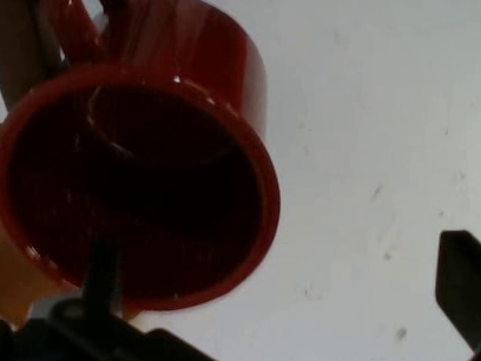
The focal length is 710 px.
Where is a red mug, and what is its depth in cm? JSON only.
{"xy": [138, 149], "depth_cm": 31.2}
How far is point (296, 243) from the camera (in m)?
0.488
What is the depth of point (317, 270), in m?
0.479
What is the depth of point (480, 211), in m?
0.497
